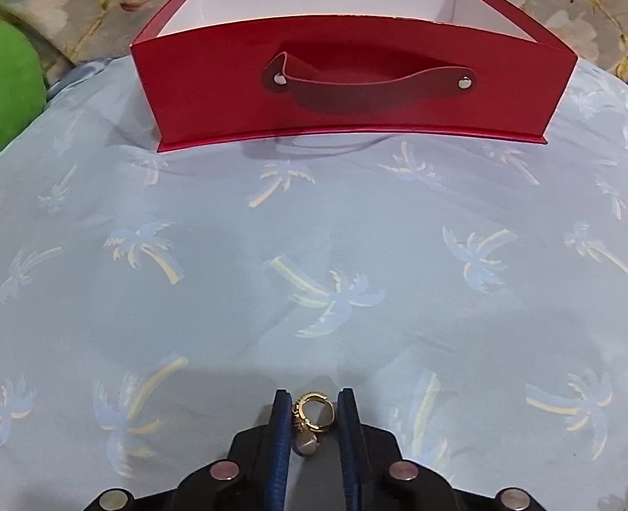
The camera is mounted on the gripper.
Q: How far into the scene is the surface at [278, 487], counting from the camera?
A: It's 73 millimetres away.
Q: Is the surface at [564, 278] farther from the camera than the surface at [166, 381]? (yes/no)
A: Yes
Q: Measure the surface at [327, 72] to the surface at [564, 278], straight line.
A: I'd say 192 millimetres.
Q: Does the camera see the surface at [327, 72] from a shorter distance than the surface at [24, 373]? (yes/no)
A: No
